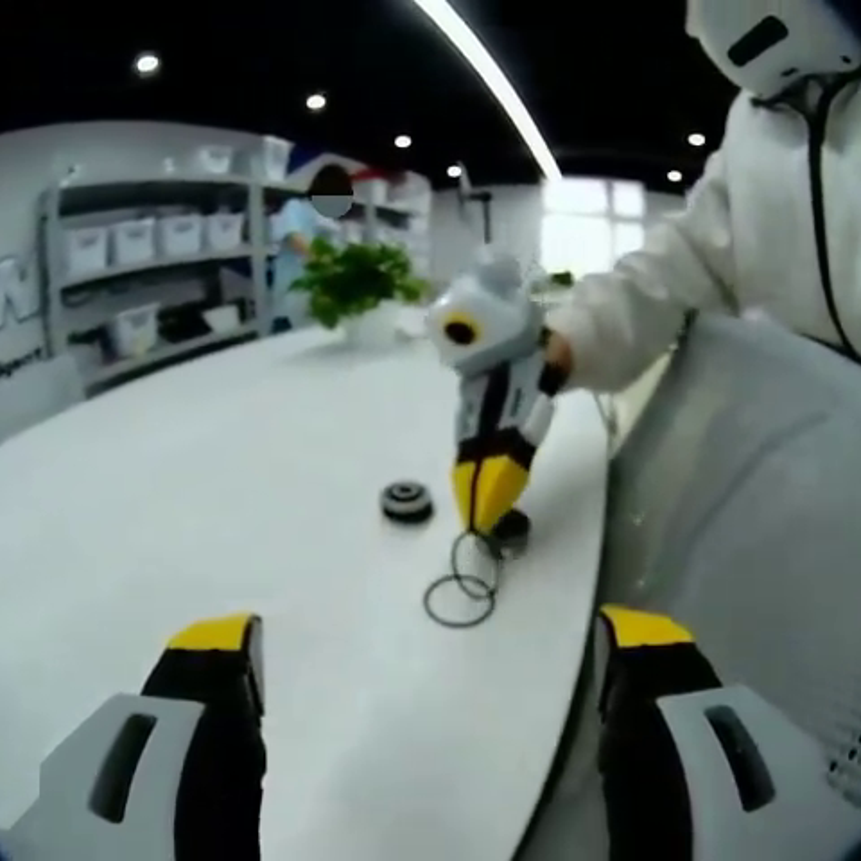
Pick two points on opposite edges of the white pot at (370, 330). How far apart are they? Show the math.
Physical span ≈ 14.1 cm
Edge pixels: (343, 325), (397, 325)
Apparent span = 397 - 343 = 54 px
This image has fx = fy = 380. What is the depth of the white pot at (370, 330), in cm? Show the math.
Distance from the camera = focal length * physical span / apparent span = 380 * 14.1 / 54 = 99.2 cm
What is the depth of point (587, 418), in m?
0.487
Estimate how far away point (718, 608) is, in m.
0.118
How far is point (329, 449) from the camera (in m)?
0.427
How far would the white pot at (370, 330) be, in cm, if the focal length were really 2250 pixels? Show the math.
Distance from the camera = focal length * physical span / apparent span = 2250 * 14.1 / 54 = 587.5 cm
